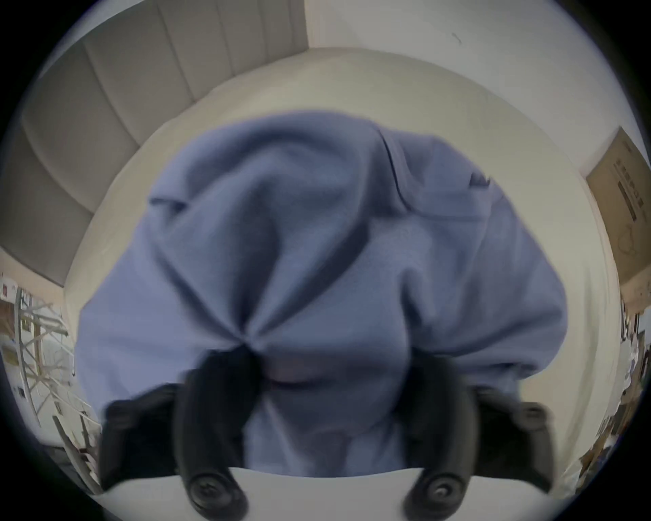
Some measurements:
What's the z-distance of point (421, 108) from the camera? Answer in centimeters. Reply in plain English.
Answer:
Point (421, 108) is at a depth of 18.6 centimetres.
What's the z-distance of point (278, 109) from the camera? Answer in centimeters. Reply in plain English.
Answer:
Point (278, 109) is at a depth of 18.6 centimetres.
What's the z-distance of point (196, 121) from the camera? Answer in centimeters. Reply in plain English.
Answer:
Point (196, 121) is at a depth of 20.8 centimetres.
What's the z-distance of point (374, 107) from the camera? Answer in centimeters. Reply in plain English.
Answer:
Point (374, 107) is at a depth of 18.0 centimetres.
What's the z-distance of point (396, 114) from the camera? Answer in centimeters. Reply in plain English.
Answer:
Point (396, 114) is at a depth of 17.5 centimetres.
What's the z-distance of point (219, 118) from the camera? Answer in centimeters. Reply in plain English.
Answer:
Point (219, 118) is at a depth of 19.7 centimetres.
